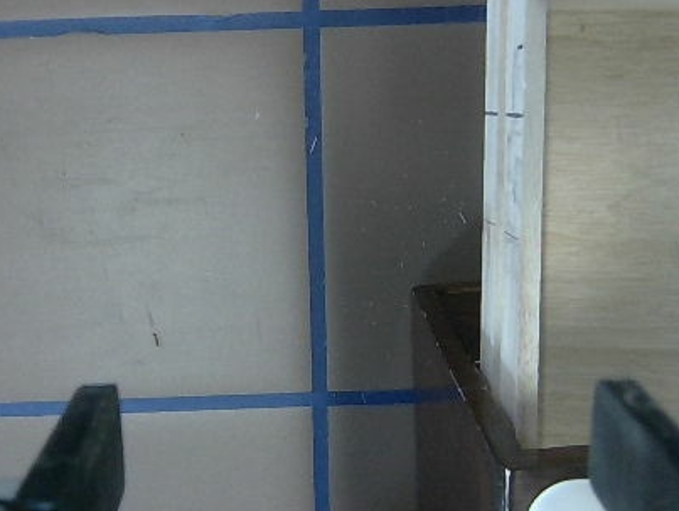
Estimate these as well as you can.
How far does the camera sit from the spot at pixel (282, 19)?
About 444 millimeters
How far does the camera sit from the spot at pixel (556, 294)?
About 362 millimeters
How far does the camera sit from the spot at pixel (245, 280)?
About 485 millimeters
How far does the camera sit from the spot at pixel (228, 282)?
About 485 millimeters
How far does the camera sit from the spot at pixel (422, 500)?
About 505 millimeters
